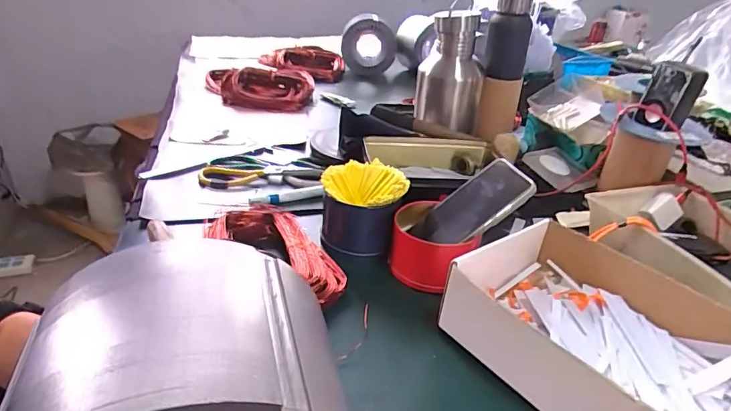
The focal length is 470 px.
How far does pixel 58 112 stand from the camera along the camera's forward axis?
1.92 metres

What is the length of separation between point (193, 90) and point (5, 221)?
1345mm

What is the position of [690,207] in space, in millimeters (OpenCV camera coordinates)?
(476, 2, 687)

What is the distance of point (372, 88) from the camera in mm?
1360

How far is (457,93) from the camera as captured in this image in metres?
0.85

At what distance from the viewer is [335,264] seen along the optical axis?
55.9 cm

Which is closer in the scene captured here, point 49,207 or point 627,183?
point 627,183

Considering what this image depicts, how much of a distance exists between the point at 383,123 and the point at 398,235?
0.33 meters

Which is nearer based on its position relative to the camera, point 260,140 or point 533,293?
point 533,293

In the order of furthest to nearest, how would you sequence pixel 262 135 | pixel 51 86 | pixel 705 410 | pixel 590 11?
pixel 590 11
pixel 51 86
pixel 262 135
pixel 705 410

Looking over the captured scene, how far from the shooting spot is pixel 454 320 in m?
0.47

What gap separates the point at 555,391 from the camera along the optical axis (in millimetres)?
387

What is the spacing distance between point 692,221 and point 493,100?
0.44 meters

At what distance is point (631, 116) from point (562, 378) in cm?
51.1

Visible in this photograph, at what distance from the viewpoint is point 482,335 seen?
1.463 feet

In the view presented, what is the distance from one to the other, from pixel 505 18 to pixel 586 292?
58.2 centimetres

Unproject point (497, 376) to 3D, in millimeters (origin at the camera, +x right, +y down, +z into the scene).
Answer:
(124, 160, 439)

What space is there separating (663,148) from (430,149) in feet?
1.15

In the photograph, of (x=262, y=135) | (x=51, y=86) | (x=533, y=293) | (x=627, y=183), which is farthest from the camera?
(x=51, y=86)

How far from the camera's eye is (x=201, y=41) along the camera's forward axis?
1.71 m

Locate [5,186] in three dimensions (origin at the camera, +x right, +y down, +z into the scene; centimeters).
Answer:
(-154.8, -8.2, 201.4)

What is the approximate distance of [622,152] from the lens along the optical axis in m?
0.73

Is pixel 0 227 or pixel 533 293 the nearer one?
pixel 533 293
